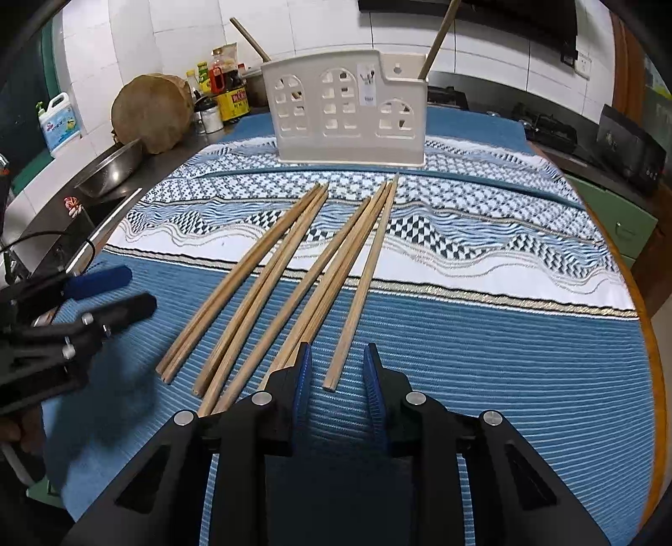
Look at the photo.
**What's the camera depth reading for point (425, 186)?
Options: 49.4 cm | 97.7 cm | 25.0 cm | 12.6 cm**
25.0 cm

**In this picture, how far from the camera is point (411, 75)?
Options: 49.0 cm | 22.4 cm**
22.4 cm

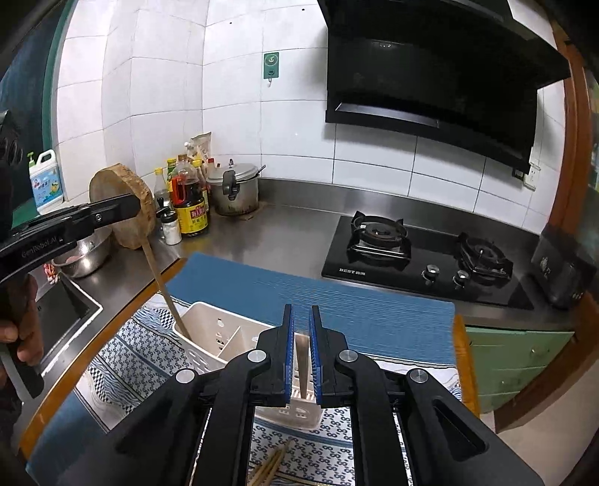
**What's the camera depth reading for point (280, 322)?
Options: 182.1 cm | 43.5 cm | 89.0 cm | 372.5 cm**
43.5 cm

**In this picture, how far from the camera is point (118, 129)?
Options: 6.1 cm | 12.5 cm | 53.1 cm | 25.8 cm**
53.1 cm

